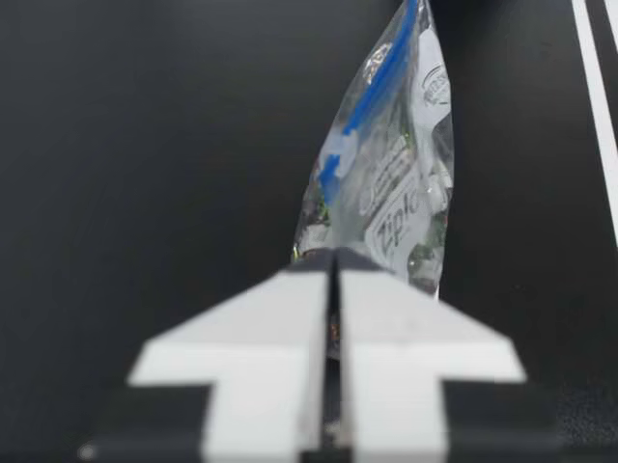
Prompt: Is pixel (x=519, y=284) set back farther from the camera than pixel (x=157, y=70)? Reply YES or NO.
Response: NO

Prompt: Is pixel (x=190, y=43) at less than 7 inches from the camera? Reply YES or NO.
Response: NO

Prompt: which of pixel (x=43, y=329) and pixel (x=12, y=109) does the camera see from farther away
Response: pixel (x=12, y=109)

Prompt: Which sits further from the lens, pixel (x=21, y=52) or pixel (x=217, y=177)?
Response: pixel (x=21, y=52)

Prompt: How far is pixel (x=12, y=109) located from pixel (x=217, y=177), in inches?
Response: 6.0 inches

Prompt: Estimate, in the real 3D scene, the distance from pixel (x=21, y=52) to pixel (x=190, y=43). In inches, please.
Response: 4.8 inches

